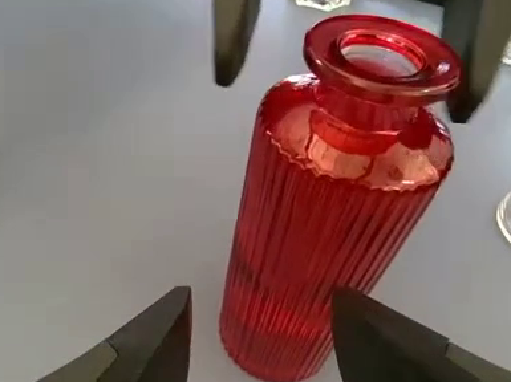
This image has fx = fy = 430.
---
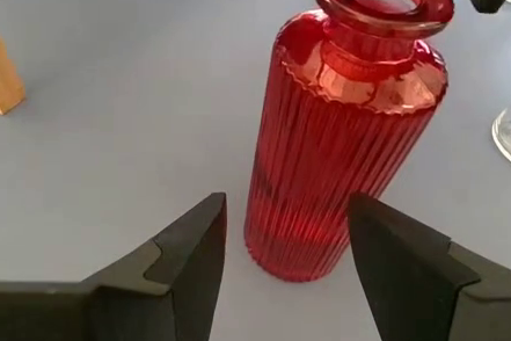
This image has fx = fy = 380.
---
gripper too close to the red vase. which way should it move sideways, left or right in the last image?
left

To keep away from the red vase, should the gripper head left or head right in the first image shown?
left

